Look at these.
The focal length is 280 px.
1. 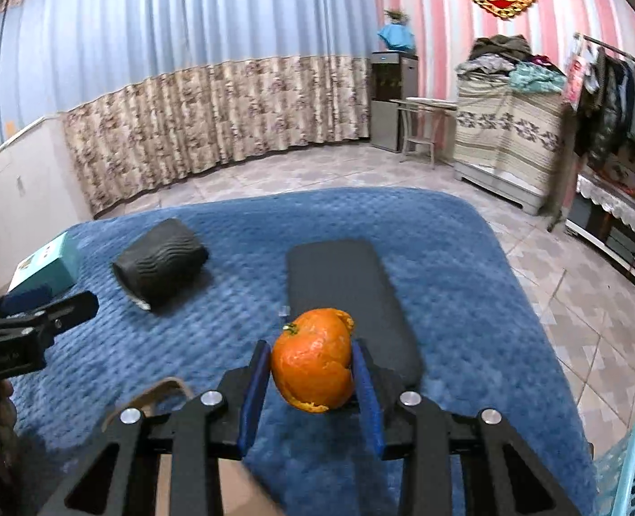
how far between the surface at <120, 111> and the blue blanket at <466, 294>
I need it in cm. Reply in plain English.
The distance separating the surface at <120, 111> and the blue blanket at <466, 294> is roughly 234.5 centimetres.
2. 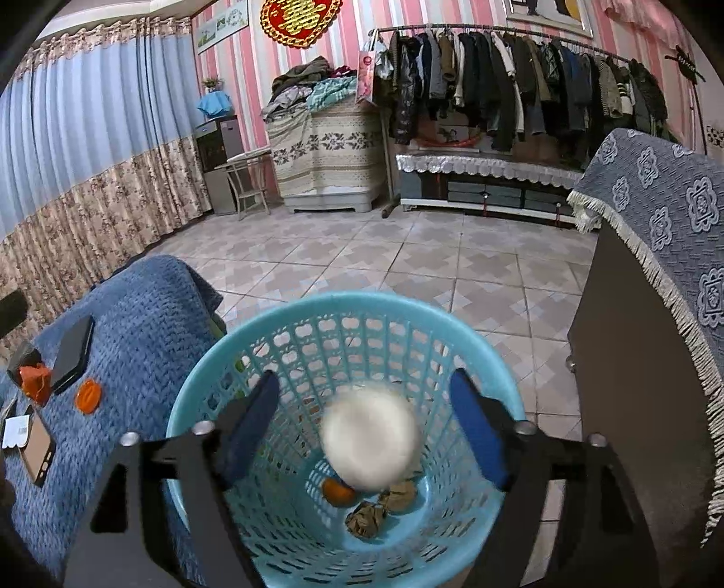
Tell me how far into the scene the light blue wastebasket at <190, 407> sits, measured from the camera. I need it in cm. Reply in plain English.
The z-distance from the camera to the light blue wastebasket at <190, 407> is 17.0 centimetres.
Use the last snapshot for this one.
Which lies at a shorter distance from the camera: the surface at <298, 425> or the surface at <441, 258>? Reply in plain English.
Comparing how far the surface at <298, 425> and the surface at <441, 258> are from the camera, the nearer is the surface at <298, 425>.
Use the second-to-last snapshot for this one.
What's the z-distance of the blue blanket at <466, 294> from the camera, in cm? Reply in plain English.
In camera coordinates, the blue blanket at <466, 294> has a depth of 20.1 centimetres.
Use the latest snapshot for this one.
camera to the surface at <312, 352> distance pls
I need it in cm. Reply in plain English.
Looking through the camera, the surface at <312, 352> is about 27.8 centimetres away.
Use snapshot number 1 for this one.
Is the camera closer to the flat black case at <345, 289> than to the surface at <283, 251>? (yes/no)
Yes
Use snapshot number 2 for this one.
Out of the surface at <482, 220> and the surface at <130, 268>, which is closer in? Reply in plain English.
Weighing the surface at <482, 220> against the surface at <130, 268> for camera distance, the nearer is the surface at <130, 268>.
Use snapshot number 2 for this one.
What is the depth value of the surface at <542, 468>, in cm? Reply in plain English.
The surface at <542, 468> sits 5.1 centimetres from the camera.
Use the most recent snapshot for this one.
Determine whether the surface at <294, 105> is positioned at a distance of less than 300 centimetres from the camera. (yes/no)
Yes
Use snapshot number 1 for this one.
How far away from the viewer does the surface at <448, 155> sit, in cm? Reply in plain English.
Measured from the camera, the surface at <448, 155> is 210.7 centimetres away.
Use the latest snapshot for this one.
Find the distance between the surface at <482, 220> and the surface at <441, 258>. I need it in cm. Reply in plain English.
Measured point to point, the surface at <482, 220> and the surface at <441, 258> are 60.2 centimetres apart.
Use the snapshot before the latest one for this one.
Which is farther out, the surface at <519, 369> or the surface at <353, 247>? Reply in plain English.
Between the surface at <519, 369> and the surface at <353, 247>, the one lying at greater depth is the surface at <353, 247>.
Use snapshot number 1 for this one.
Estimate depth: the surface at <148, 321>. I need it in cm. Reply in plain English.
The range from the camera to the surface at <148, 321> is 20.4 centimetres.
